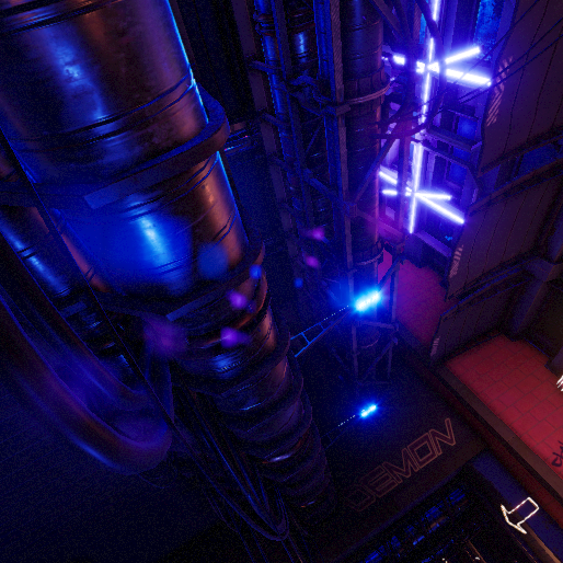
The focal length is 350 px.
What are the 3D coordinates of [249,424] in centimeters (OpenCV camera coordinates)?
(-59, 258, 636)

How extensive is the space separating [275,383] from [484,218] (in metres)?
8.17

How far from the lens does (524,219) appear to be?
11477mm

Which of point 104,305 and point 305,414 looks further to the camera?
point 305,414

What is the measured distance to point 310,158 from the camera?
1115cm

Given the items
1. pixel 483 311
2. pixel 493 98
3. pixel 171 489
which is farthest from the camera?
pixel 483 311

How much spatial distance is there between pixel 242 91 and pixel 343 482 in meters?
15.9

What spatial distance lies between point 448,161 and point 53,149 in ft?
53.7

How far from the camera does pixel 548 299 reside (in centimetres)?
1432

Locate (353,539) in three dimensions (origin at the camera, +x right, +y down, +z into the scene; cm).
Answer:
(282, 1015, 1391)

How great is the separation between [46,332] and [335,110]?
6.76 metres

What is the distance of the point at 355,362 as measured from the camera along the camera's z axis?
597 inches

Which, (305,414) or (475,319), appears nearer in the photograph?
(305,414)

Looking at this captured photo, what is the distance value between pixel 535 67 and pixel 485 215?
385cm

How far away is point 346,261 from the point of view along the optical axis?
10.7 meters

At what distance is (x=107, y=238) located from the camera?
10.8 ft

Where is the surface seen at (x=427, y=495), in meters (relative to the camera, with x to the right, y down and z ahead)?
(6.73, 9.85, 16.26)

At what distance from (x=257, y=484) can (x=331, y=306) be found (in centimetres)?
1023

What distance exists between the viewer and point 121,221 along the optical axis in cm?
315

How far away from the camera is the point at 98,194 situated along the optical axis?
2707mm

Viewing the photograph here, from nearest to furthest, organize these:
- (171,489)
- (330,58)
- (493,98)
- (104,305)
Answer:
1. (104,305)
2. (330,58)
3. (493,98)
4. (171,489)

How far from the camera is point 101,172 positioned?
9.19ft

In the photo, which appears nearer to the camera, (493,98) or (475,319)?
(493,98)
